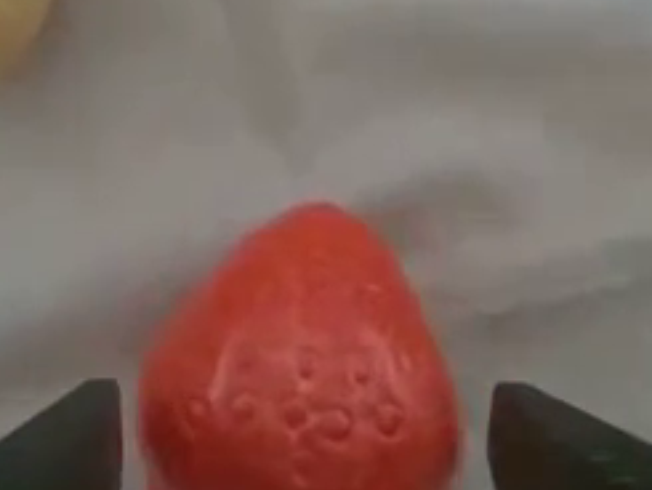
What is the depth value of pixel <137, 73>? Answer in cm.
14.2 cm
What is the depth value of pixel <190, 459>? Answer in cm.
10.8 cm
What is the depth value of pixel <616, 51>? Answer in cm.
14.6 cm
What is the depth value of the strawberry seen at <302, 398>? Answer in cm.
10.6 cm
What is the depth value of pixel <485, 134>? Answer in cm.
14.4 cm
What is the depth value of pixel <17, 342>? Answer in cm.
13.8 cm
